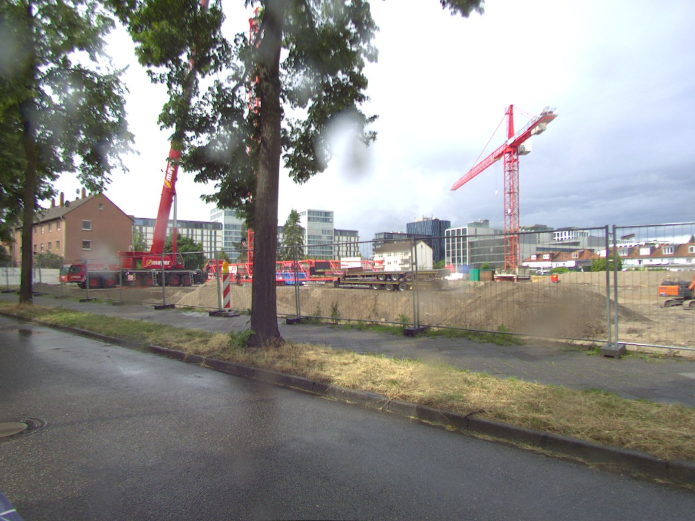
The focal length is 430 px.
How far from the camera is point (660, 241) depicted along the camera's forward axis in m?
6.63

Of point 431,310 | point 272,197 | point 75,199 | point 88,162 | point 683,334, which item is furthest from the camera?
point 75,199

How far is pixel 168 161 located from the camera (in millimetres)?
8450

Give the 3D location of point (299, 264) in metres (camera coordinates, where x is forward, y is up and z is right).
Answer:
(11.04, -0.11, -1.23)

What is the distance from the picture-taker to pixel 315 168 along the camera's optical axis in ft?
29.0

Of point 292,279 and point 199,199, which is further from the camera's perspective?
point 292,279

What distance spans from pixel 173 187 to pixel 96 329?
1729 inches

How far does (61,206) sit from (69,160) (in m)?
58.9

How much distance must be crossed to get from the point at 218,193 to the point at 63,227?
59.4 metres

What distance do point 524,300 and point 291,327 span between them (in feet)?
76.2

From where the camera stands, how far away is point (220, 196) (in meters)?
9.37

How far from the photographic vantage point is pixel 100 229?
6042cm

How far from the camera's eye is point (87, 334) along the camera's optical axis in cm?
998

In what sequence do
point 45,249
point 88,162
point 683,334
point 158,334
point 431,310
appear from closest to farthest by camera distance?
point 158,334 → point 88,162 → point 683,334 → point 431,310 → point 45,249

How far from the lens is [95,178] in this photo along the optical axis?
18630mm

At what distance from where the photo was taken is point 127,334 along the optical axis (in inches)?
370

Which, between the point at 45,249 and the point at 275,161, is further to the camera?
the point at 45,249

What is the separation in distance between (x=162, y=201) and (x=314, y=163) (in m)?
46.6

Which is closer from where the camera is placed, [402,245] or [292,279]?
[402,245]

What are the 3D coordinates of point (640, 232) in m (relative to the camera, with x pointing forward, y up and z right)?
(6.85, 0.40, 4.37)

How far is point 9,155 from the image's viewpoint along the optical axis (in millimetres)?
21698

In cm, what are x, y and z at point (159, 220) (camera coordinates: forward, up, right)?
(4951, 454, -2222)

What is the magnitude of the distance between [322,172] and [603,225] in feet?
16.0
